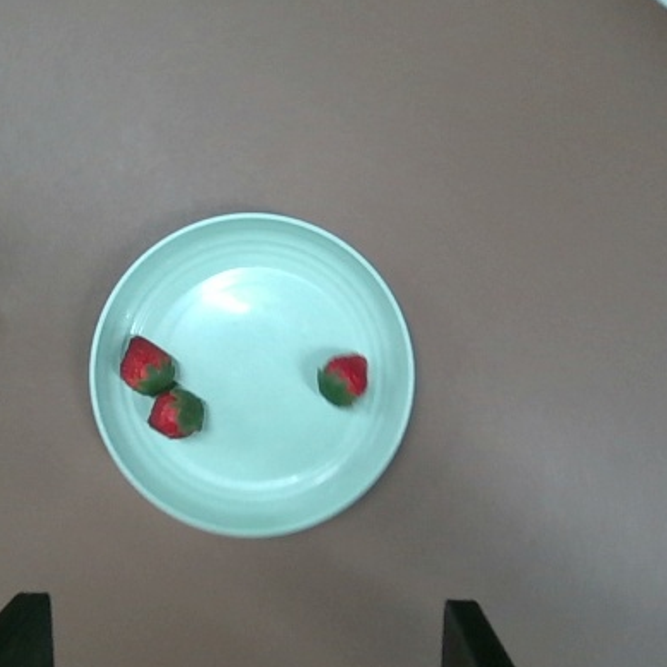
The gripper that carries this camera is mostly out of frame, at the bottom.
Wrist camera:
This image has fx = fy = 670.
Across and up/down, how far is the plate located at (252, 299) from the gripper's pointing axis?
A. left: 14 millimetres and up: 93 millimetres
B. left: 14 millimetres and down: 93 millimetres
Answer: A
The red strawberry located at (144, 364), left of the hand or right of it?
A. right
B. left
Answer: B
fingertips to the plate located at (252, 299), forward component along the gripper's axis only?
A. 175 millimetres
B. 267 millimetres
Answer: B
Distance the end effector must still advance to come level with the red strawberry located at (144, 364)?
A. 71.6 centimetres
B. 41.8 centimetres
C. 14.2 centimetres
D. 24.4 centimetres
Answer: D
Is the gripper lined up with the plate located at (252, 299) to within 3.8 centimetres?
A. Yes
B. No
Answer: B
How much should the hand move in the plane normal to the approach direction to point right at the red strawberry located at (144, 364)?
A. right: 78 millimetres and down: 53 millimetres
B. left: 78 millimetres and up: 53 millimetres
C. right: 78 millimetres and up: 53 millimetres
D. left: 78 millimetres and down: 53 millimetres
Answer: B
